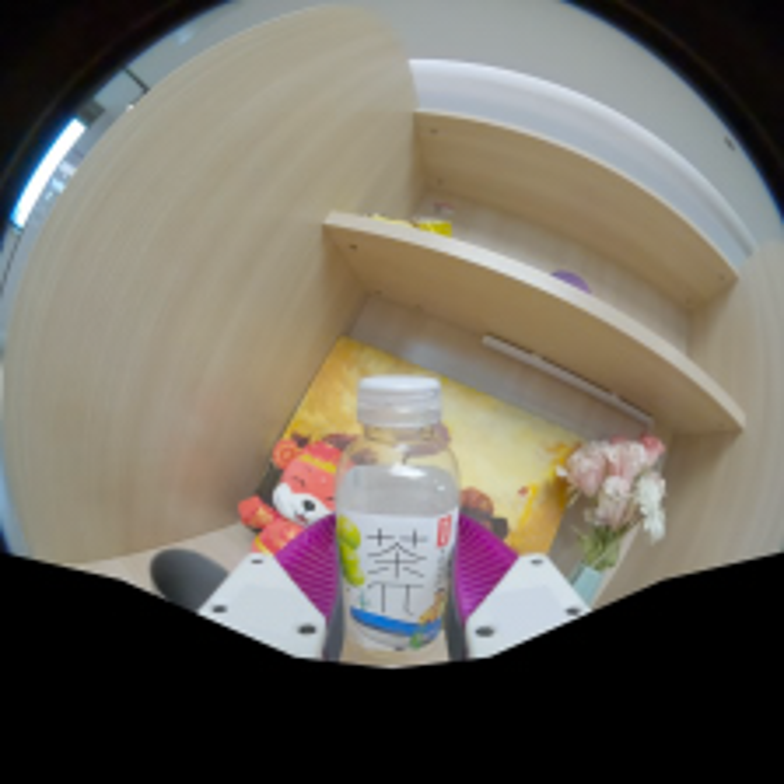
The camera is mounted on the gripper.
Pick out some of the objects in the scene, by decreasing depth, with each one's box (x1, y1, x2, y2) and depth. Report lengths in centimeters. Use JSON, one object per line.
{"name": "yellow picture board", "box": [280, 336, 581, 553], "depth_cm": 46.7}
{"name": "wooden shelf", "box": [326, 214, 746, 434], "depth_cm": 38.9}
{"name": "red and white plush toy", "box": [238, 438, 350, 553], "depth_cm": 38.1}
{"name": "yellow package", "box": [371, 214, 452, 238], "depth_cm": 36.0}
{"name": "light blue vase", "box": [570, 564, 606, 606], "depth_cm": 32.2}
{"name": "pink and white flower bouquet", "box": [556, 434, 665, 570], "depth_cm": 31.2}

